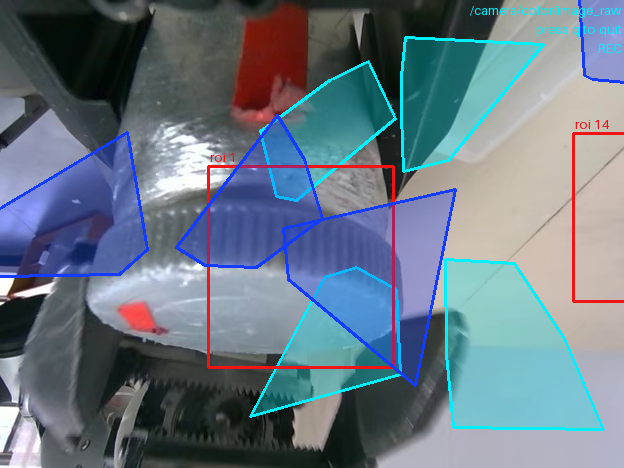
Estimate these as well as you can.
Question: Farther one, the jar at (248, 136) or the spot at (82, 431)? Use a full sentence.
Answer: Of the jar at (248, 136) and the spot at (82, 431), the one with the larger depth is the spot at (82, 431).

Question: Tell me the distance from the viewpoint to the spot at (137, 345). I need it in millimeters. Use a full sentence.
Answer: Relative to the camera, the spot at (137, 345) sits at a depth of 115 millimeters.

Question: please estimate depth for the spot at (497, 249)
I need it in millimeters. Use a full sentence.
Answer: The distance from the camera to the spot at (497, 249) comes out to 406 millimeters.

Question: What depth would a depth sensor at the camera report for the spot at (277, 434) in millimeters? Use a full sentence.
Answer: Along the camera's viewing axis, the spot at (277, 434) is 117 millimeters out.

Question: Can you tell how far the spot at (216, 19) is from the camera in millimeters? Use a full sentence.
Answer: The camera is separated from the spot at (216, 19) by 62 millimeters.

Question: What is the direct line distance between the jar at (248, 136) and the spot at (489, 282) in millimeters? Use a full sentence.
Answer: In the real scene, the jar at (248, 136) and the spot at (489, 282) are separated by 483 millimeters, point to point.

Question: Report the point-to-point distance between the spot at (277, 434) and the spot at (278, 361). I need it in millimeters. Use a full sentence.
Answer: Taking depth into account, the spot at (277, 434) and the spot at (278, 361) are 23 millimeters apart.

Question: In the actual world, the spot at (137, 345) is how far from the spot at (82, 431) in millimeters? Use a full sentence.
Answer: The spot at (82, 431) lies at a distance from the spot at (137, 345) of about 30 millimeters.

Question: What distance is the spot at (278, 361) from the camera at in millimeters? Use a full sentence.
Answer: From the viewpoint of this photo, the spot at (278, 361) is 132 millimeters away.

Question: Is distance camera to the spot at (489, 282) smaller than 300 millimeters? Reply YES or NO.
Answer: NO

